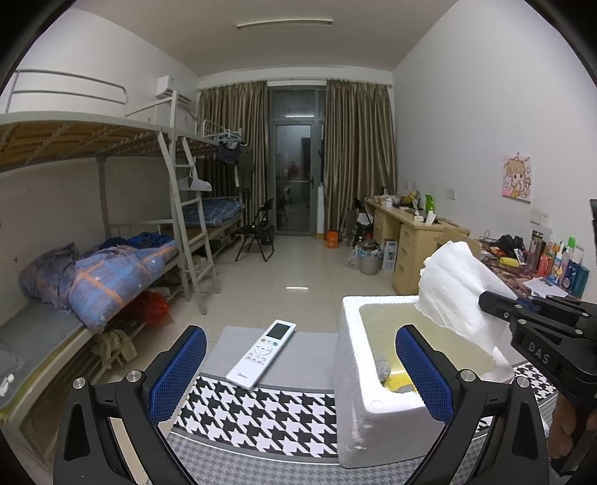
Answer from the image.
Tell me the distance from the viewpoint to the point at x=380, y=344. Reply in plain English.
The range from the camera to the point at x=380, y=344 is 30.1 cm.
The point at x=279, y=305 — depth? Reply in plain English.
Measured from the camera, the point at x=279, y=305 is 193.4 cm away.
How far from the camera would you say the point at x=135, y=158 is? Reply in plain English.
The distance from the camera to the point at x=135, y=158 is 199.0 cm.
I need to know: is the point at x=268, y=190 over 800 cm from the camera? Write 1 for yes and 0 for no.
0
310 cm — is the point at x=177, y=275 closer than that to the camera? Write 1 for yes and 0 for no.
1
